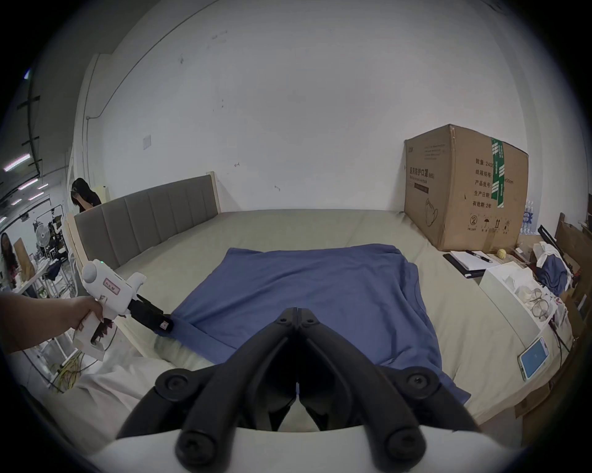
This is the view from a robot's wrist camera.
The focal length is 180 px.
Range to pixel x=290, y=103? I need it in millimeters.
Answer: Close to 1014 millimeters.
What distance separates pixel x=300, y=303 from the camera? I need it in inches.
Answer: That's 15.9 inches.
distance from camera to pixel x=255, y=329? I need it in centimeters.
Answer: Roughly 33.3 centimeters from the viewpoint.
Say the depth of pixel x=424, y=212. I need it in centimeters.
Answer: I'd say 72.5 centimeters.
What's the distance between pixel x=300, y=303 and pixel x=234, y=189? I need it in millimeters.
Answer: The distance is about 1261 millimeters.
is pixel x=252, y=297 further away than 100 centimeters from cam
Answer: no
